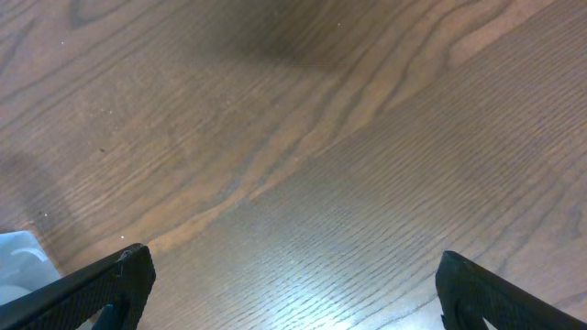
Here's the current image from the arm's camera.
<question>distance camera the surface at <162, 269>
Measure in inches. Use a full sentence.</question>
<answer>Relative to the camera, the surface at <162, 269> sits at a depth of 11.8 in.</answer>
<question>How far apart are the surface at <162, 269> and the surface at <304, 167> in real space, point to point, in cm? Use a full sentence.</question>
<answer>Between the surface at <162, 269> and the surface at <304, 167>, the distance is 17.7 cm.</answer>
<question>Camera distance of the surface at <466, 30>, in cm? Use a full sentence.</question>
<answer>The camera is separated from the surface at <466, 30> by 26.9 cm.</answer>
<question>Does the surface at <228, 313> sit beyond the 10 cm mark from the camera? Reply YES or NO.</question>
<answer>YES.</answer>
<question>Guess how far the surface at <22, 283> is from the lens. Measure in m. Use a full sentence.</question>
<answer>The camera is separated from the surface at <22, 283> by 0.306 m.</answer>
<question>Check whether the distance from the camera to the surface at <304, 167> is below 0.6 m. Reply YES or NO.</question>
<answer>YES.</answer>
